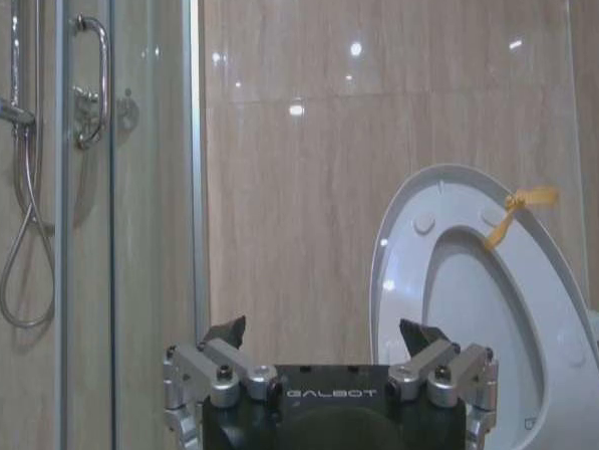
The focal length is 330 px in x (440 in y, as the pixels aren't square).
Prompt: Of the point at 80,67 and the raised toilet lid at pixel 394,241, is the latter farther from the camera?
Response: Yes

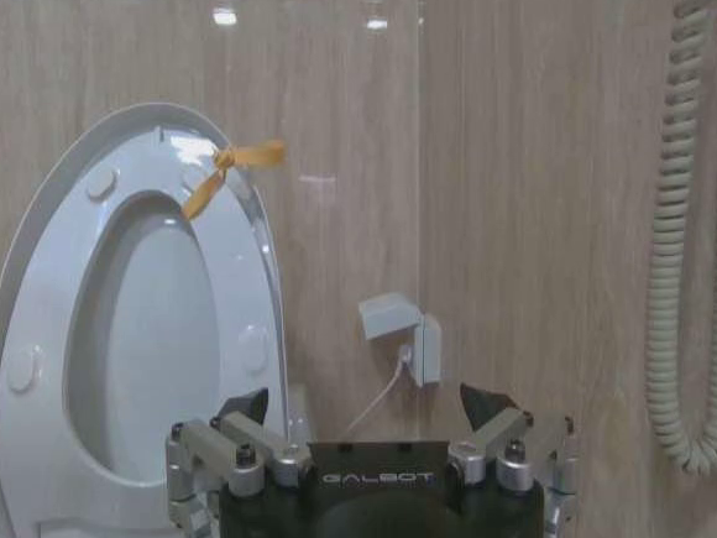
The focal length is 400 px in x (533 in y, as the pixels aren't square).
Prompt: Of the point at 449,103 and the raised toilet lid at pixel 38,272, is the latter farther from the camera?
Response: No

